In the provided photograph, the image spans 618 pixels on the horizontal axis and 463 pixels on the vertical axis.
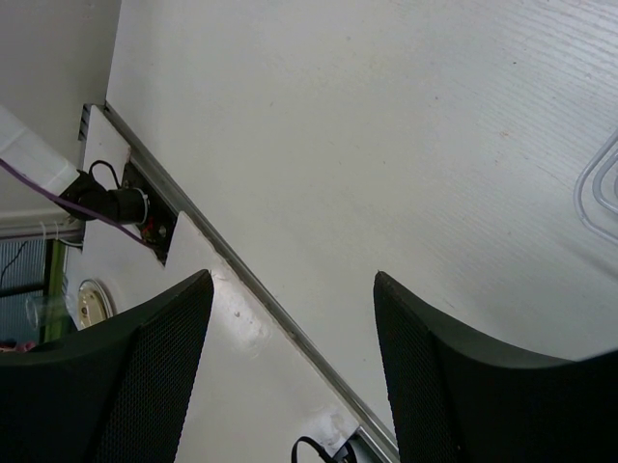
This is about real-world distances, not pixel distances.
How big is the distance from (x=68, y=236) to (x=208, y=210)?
0.579 metres

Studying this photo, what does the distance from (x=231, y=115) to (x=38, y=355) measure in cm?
48.2

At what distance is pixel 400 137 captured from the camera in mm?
351

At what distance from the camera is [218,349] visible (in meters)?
0.577

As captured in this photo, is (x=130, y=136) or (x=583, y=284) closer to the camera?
(x=583, y=284)

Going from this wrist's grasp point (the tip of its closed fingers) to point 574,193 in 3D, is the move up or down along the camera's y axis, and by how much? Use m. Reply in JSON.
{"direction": "up", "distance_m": 0.048}

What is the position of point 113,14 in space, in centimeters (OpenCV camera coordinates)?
(-38.4, -43.7, 73.3)

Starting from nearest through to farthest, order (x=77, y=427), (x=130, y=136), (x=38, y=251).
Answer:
1. (x=77, y=427)
2. (x=130, y=136)
3. (x=38, y=251)

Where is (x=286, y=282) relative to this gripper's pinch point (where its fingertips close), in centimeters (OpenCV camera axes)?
(-2.2, 3.9, 32.3)

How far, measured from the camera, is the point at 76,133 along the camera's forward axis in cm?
84.1

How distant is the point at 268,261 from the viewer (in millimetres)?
490

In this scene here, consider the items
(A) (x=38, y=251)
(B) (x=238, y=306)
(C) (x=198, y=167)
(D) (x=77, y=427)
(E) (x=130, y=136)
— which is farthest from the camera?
(A) (x=38, y=251)

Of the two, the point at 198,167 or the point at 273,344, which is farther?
the point at 198,167

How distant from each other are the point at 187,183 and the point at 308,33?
0.990 feet

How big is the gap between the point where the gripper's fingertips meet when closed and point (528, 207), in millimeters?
226

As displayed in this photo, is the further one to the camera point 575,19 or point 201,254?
point 201,254

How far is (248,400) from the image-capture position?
0.541 m

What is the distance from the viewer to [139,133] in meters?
0.686

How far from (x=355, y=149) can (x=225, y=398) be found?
1.405 feet

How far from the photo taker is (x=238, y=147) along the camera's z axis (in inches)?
19.86

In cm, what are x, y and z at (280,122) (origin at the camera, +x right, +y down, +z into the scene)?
(-3.4, -13.7, 44.8)

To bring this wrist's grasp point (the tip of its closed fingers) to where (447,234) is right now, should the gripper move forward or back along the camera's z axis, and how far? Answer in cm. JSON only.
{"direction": "forward", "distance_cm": 18.2}

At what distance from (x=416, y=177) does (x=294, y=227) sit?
0.538 feet

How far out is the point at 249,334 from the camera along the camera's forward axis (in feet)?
1.716

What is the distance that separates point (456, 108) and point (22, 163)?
54.3 cm

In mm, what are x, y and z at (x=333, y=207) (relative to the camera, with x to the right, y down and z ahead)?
(26, -32, 411)

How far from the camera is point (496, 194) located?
30.2 cm
